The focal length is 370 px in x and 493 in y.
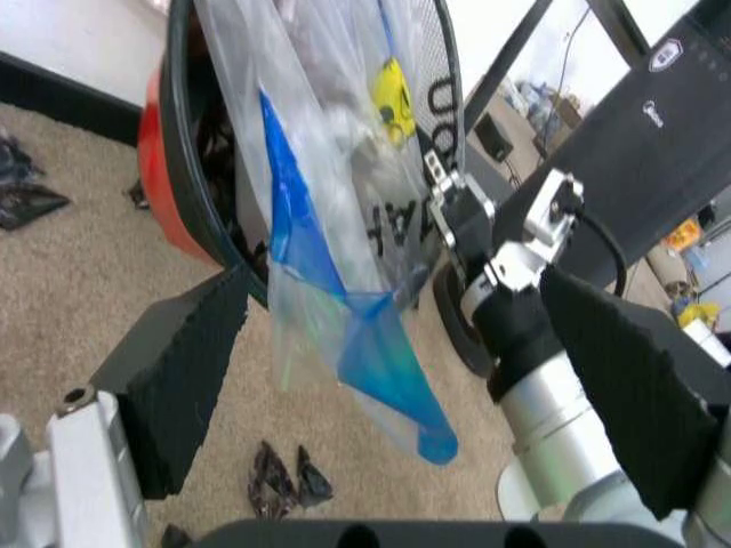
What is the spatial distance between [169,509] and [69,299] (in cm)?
20.2

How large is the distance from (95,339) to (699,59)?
88.9cm

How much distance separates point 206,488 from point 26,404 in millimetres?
173

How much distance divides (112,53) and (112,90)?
0.133 feet

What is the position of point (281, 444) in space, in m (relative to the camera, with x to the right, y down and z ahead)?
(-0.104, 0.162, 0.470)

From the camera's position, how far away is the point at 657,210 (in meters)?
0.61

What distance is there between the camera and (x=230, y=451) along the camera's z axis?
1.409 feet

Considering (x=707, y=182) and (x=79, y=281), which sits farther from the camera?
(x=707, y=182)

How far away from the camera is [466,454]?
0.68 metres

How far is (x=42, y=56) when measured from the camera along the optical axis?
43.1 centimetres

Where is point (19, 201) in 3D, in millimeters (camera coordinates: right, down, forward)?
(-381, -61, 408)

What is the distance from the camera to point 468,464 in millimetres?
672

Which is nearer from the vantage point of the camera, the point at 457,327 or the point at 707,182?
the point at 707,182

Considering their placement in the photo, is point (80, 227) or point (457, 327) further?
point (457, 327)

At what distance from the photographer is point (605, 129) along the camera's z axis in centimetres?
65.1

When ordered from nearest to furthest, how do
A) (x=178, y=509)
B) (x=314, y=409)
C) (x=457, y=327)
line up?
(x=178, y=509) → (x=314, y=409) → (x=457, y=327)

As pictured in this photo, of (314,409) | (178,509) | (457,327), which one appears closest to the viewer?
(178,509)

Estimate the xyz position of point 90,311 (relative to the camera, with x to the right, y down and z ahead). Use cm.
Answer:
(-30.2, 3.0, 40.7)

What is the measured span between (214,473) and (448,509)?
0.37 m

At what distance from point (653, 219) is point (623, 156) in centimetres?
9.4

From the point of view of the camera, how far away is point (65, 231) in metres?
0.43

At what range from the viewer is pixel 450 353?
81.3 cm

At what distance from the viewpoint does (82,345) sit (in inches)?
15.23
